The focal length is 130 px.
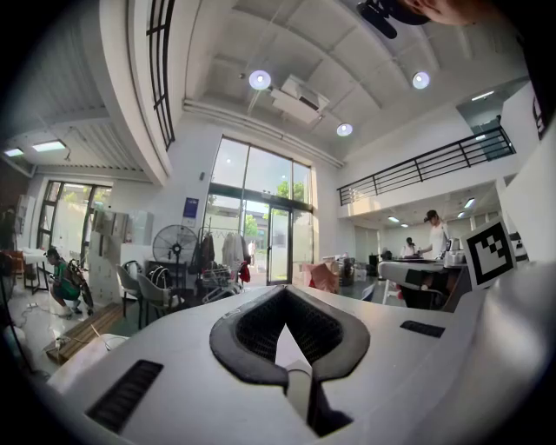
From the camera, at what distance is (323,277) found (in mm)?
2619

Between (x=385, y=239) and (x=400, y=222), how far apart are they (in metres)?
1.09

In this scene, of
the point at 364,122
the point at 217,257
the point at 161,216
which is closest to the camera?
the point at 161,216

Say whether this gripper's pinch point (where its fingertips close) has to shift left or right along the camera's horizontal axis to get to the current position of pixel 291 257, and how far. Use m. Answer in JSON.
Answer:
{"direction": "right", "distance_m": 0.282}

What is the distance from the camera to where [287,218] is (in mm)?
4350

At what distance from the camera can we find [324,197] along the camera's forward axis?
4923 mm

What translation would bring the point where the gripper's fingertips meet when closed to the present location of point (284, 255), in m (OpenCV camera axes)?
(0.055, 1.025, 3.972)

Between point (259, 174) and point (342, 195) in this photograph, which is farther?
point (342, 195)

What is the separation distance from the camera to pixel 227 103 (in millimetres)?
3188

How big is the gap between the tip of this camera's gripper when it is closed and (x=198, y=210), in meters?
3.26

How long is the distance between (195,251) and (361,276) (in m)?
5.33

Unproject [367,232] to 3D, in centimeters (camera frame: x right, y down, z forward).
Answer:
(424.1, 52.3, 586.8)

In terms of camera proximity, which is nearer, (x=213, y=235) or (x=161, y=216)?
(x=161, y=216)

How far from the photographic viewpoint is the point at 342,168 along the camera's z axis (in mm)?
5282

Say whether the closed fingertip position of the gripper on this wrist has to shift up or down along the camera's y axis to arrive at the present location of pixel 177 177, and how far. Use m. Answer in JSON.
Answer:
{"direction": "up", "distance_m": 1.092}

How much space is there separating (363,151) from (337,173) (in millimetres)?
1484

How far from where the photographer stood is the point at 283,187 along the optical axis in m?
4.40

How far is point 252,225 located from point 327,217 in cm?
285.9

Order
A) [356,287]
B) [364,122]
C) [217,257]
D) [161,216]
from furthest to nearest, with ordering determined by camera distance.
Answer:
[364,122] > [356,287] > [217,257] > [161,216]

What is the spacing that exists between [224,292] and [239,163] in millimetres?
3410

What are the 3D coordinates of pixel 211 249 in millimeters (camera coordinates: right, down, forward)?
(-1457, 574, 2478)

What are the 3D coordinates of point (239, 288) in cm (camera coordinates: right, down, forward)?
(-100.6, 154.4, 279.5)

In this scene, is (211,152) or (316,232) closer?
(211,152)

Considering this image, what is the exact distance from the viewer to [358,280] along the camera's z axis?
167.99 inches

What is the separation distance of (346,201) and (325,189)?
3.307 ft

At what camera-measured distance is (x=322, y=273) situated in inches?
103.16

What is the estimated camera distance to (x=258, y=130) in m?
3.65
